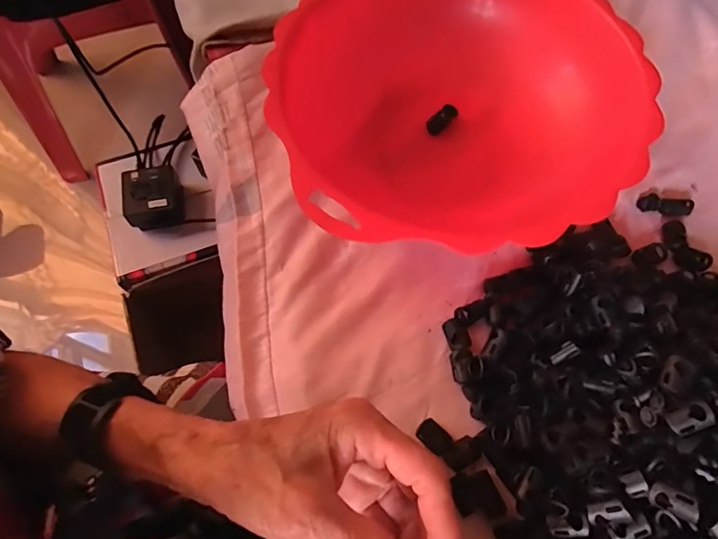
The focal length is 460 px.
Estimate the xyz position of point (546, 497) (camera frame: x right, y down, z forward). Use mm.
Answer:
(99, 120, 243)

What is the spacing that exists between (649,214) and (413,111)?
192mm

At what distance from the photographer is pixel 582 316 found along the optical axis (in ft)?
0.91

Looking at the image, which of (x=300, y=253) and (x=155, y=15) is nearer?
(x=300, y=253)

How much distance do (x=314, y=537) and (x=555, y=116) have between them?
292 millimetres

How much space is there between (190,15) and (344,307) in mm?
327

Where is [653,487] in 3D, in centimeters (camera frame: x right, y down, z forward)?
(13.9, 10.3, 21.7)

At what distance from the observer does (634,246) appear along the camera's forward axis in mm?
323

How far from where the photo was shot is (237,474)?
0.20 m

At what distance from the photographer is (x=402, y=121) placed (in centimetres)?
36.3

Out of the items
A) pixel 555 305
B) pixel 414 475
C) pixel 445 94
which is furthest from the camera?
pixel 445 94

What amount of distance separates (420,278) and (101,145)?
1.09m

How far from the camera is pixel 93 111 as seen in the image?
107.8 centimetres

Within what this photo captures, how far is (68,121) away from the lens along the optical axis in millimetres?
1075

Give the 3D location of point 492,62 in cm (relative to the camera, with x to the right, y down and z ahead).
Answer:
(9.8, -15.2, 33.9)

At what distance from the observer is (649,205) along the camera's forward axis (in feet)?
1.11

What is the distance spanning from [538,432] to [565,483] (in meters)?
0.03

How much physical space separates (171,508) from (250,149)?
29.0 cm

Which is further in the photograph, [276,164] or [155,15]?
[155,15]

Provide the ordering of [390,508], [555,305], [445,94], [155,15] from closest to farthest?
[390,508]
[555,305]
[445,94]
[155,15]

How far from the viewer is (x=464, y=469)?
0.26 m

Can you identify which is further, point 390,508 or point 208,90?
point 208,90

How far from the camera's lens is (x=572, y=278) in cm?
28.8
